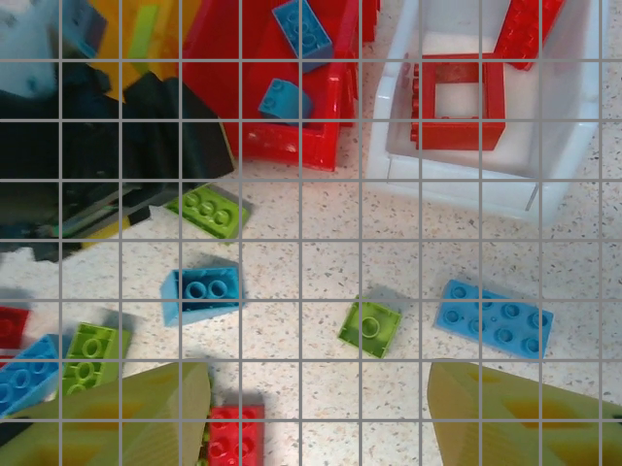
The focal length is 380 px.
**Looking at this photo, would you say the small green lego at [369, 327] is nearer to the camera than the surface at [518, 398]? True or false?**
false

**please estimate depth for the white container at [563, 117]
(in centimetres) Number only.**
22.7

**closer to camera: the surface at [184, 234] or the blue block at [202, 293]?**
blue block at [202, 293]

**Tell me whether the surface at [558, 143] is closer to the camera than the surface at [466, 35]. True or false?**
true

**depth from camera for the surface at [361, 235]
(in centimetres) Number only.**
28.6

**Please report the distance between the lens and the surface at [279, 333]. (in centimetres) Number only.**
27.4

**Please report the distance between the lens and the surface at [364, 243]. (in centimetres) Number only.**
28.4

